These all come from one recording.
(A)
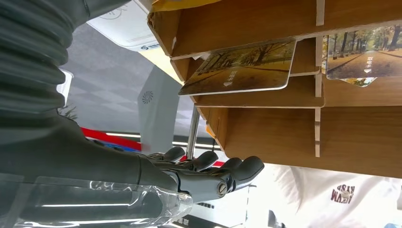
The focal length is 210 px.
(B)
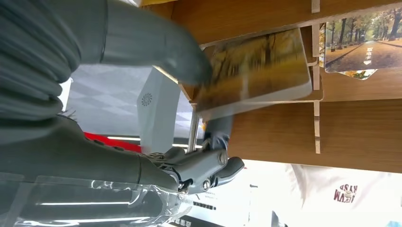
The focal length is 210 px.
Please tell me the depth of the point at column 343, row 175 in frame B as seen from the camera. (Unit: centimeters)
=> About 66.6 cm from the camera.
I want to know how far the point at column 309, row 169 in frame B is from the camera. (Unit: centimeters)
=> It's roughly 69.3 cm from the lens.
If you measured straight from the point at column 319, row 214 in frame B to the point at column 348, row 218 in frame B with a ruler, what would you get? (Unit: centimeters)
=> Roughly 7.9 cm in a straight line.
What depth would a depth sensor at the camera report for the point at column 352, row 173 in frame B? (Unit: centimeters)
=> 66.1 cm.
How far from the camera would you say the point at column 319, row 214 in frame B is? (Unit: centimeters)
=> I'd estimate 67.4 cm.
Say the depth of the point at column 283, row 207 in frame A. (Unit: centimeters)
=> I'd estimate 70.8 cm.
